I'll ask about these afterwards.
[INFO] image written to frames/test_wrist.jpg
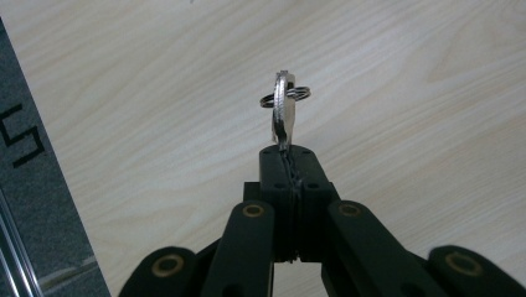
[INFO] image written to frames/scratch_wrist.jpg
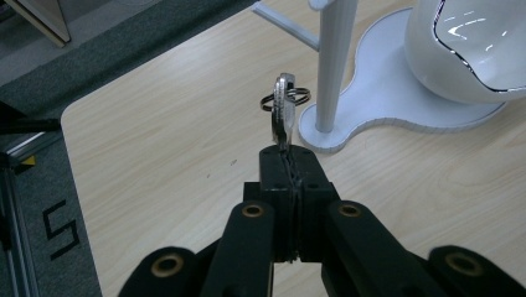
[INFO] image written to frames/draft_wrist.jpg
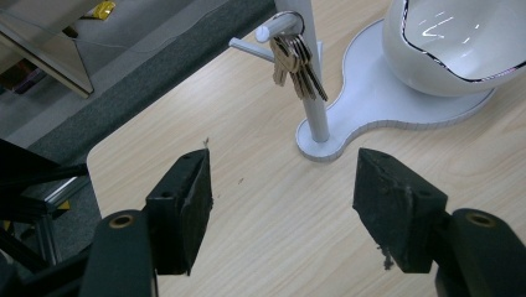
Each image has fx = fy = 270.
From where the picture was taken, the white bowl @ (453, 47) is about 30.8 centimeters away.
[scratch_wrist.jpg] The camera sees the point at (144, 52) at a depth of 132.3 centimeters.
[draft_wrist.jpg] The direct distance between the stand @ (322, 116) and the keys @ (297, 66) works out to 11.3 centimeters.
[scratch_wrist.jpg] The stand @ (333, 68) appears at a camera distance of 19.6 centimeters.
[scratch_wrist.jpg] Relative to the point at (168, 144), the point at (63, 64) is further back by 104.1 centimeters.
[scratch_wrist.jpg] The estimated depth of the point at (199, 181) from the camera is 31.4 centimeters.
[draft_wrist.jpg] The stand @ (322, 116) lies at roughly 27.3 centimeters from the camera.
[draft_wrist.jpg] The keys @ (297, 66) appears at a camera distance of 16.9 centimeters.
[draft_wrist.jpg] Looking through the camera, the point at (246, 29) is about 144.5 centimeters away.
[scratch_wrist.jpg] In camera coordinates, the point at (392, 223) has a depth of 26.7 centimeters.
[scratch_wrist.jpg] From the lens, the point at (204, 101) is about 35.4 centimeters away.
